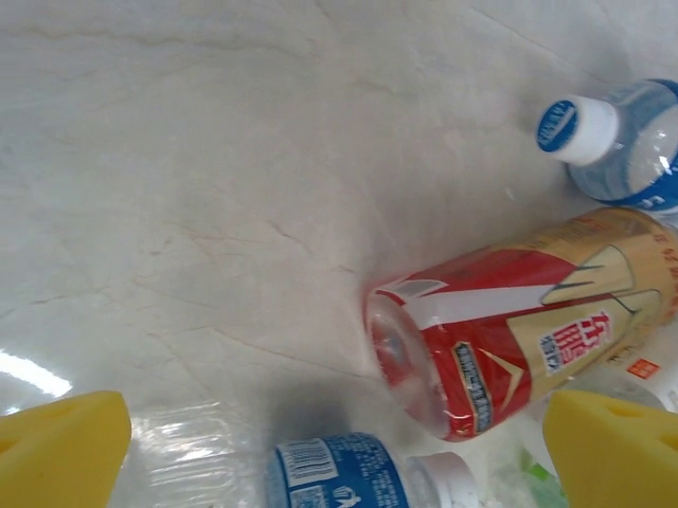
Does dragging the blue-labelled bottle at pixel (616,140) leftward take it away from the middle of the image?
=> no
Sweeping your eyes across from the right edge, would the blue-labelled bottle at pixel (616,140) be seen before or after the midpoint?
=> before
